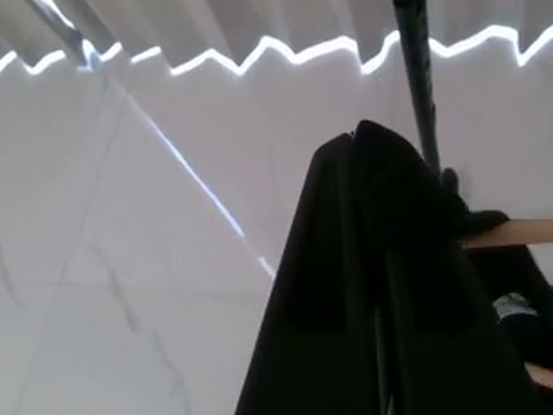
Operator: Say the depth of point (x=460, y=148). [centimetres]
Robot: ~131.6 centimetres.
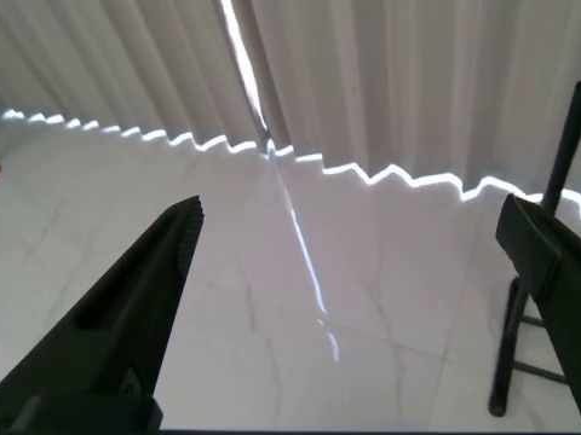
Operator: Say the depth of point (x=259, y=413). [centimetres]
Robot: ~100.1 centimetres.
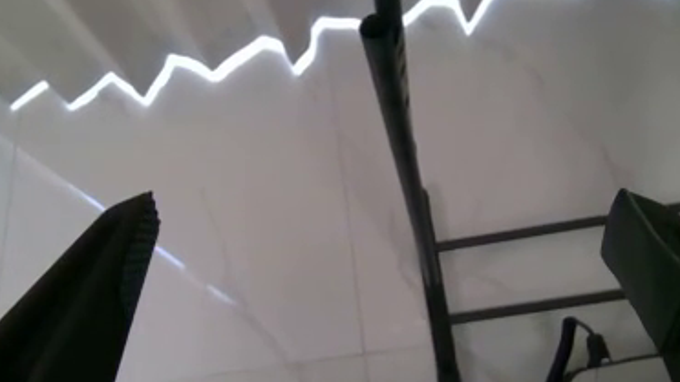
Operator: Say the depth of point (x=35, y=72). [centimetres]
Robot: ~132.7 centimetres.
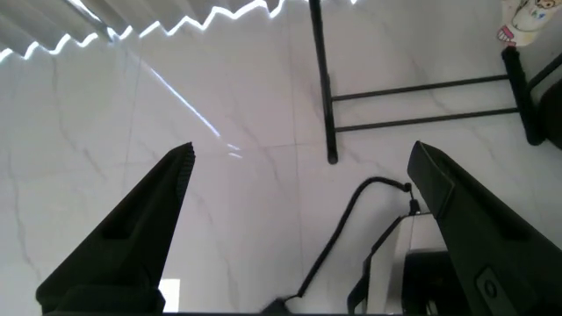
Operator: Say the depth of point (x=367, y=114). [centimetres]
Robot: ~113.8 centimetres.
